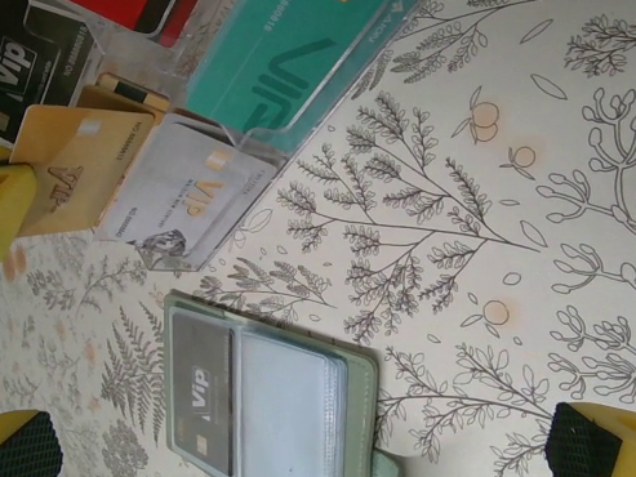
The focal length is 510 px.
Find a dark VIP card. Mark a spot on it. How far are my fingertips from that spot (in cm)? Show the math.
Where the fingertips would meet: at (302, 429), depth ≈ 9.3 cm
Dark VIP card: at (203, 338), depth ≈ 28.8 cm
Forward = object depth − fingertip depth = 28.8 − 9.3 = 19.5 cm
Right of the fingertips ≈ -5.4 cm
Down from the fingertips ≈ 2.2 cm
Distance = √(forward² + right² + down²) = √(19.5² + (-5.4)² + 2.2²) = 20.4 cm
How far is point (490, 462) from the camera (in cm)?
18.4
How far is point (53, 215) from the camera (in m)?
0.238
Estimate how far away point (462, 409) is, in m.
0.190
